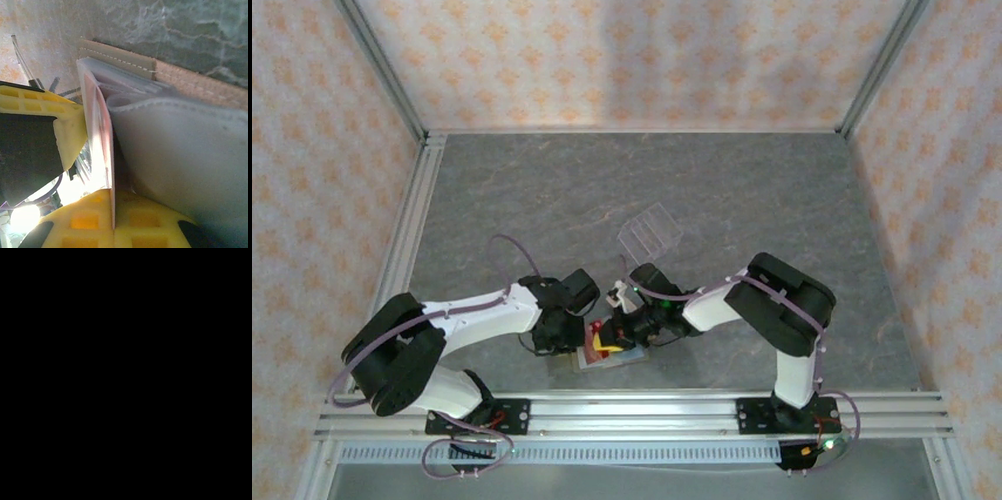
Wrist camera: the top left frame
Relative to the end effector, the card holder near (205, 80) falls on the right.
